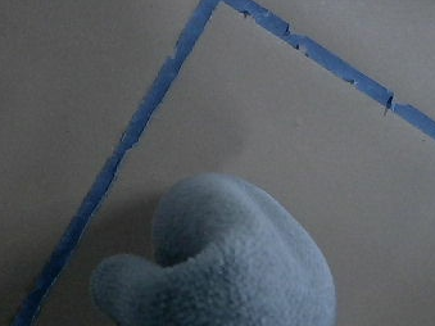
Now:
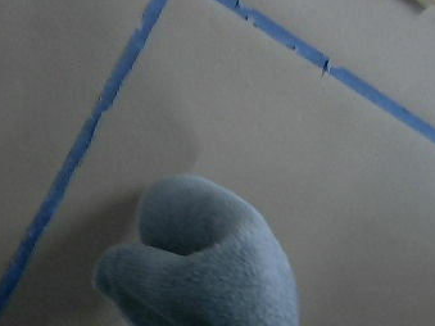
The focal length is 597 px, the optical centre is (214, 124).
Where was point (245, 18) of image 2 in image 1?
[296, 47]
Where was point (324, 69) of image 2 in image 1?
[387, 107]
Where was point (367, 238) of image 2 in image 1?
[432, 303]
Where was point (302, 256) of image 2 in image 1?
[354, 321]
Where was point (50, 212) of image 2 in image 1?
[66, 260]
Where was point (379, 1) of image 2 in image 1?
out of view
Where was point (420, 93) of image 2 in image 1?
out of view
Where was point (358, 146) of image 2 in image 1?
[425, 197]
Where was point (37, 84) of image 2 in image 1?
[57, 117]
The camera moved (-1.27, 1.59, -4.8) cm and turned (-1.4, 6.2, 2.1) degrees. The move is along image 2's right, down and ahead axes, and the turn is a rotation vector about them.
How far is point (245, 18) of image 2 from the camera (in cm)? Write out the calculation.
In image 1: (296, 47)
Lens distortion: small
Corrected for the turn = (296, 47) rotated by (1.4, -6.2, -2.1) degrees = (228, 31)
Shift in x = 228 − 245 = -17 px
Pixels from centre = 228 − 214 = 14 px
Depth = (focal length × move right − pixels from centre × move ahead) / shift = (597 × (-1.27) − 14 × (-4.8)) / (-17) = (-758.19 − (-67.2)) / (-17) = -690.99 / (-17) = 40.6 cm
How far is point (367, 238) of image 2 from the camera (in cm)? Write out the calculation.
In image 1: (432, 303)
Lens distortion: small
Corrected for the turn = (432, 303) rotated by (1.4, -6.2, -2.1) degrees = (366, 275)
Shift in y = 275 − 238 = 37 px
Pixels from centre = 275 − 124 = 151 px
Depth = (focal length × move down − pixels from centre × move ahead) / shift = (597 × 1.59 − 151 × (-4.8)) / 37 = (949.23 − (-724.8)) / 37 = 1674.03 / 37 = 45.2 cm
